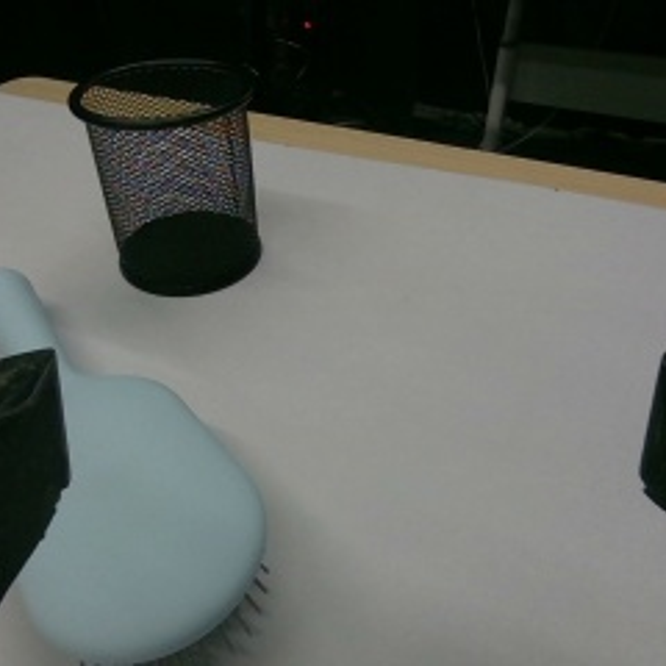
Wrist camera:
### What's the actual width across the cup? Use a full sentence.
The cup is approximately 74 millimeters in width.

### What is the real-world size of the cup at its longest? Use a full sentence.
The length of the cup is about 127 millimeters.

